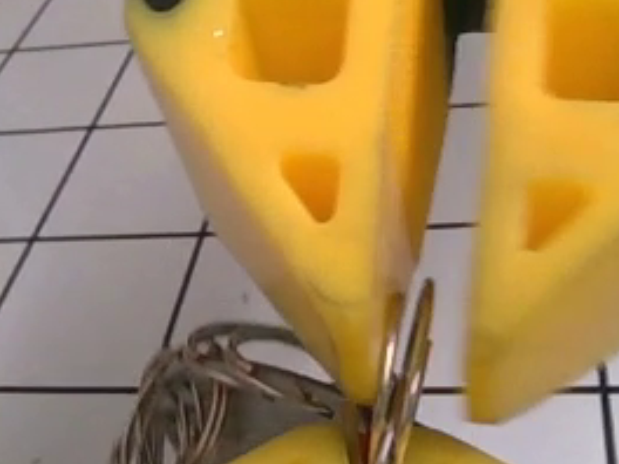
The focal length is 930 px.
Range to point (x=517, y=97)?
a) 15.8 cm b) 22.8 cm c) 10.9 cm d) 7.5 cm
d)
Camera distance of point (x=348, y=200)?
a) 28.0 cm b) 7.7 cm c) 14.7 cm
b)
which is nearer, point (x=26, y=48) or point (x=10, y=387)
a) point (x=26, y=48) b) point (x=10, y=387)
b)
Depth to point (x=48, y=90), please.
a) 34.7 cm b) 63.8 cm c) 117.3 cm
b)
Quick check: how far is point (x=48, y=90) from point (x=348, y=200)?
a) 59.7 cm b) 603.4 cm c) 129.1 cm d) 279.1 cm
a)
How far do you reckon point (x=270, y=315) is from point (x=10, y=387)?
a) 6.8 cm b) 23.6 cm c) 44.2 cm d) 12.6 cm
d)
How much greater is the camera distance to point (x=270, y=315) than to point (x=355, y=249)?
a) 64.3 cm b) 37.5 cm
b)
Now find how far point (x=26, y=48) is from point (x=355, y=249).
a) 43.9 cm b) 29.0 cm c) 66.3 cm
c)
